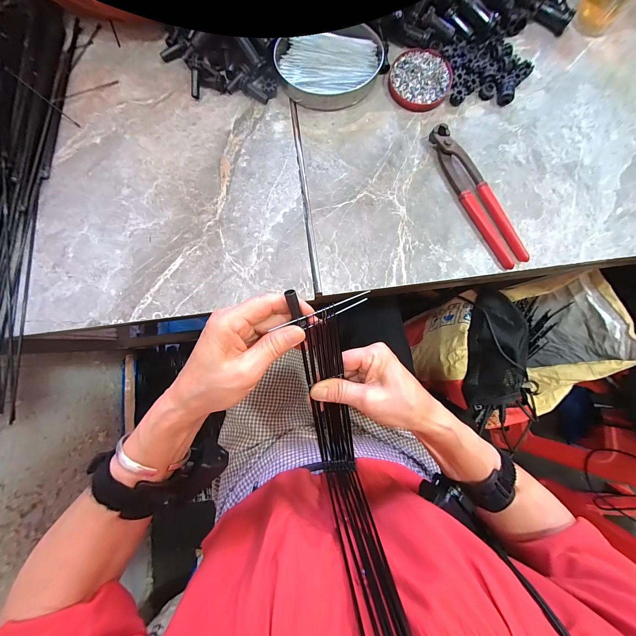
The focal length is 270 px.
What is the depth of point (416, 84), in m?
0.359
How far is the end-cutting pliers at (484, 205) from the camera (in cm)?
34.5
